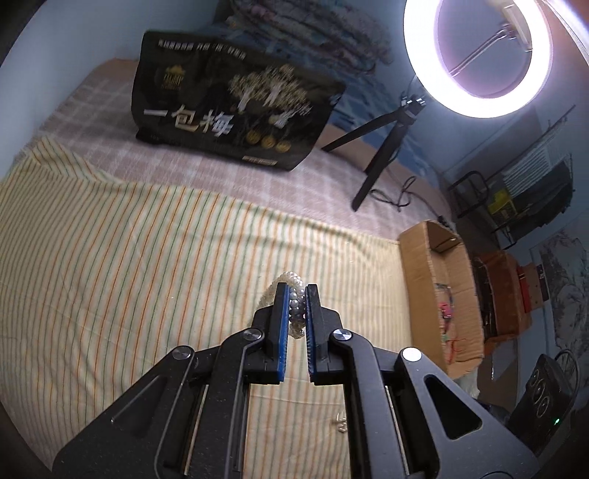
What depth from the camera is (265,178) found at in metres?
0.299

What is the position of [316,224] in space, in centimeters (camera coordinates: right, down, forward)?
(2.7, -1.1, 29.0)

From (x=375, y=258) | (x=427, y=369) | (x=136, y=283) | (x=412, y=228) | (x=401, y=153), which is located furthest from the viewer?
(x=401, y=153)

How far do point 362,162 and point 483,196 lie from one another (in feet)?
5.724

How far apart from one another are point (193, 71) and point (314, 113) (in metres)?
0.149

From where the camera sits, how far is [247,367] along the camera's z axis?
2.57 inches

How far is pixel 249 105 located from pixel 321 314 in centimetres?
23.0

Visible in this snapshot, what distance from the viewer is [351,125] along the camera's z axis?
0.548 metres

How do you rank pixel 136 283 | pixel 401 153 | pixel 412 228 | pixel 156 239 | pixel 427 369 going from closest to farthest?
pixel 427 369 → pixel 136 283 → pixel 156 239 → pixel 412 228 → pixel 401 153

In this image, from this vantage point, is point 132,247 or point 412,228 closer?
point 132,247

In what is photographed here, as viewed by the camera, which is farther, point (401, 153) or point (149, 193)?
point (401, 153)

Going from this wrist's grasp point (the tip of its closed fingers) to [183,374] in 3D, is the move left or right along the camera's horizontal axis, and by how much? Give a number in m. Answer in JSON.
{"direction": "left", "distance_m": 0.034}

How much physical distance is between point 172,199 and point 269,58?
18.0cm

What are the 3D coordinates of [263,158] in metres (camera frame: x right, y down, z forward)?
(-0.042, -0.098, 0.288)

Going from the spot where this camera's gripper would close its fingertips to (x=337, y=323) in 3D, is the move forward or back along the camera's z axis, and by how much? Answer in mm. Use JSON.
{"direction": "back", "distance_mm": 39}

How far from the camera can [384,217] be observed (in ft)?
1.275

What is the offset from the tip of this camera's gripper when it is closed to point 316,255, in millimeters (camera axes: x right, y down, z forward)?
(26, -7, 143)

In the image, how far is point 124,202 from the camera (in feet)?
0.611

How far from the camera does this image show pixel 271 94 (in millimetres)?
217

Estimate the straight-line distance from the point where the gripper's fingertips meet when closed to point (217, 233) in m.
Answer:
0.130

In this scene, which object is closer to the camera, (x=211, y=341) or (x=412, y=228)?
(x=211, y=341)

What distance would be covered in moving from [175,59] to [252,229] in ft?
0.692

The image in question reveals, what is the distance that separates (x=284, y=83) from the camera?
0.207 metres

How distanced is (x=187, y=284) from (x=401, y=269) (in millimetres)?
315

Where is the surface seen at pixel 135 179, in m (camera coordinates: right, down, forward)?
(-0.179, -0.060, 0.204)

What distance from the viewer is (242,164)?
290mm

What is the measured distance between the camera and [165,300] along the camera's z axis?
174 mm
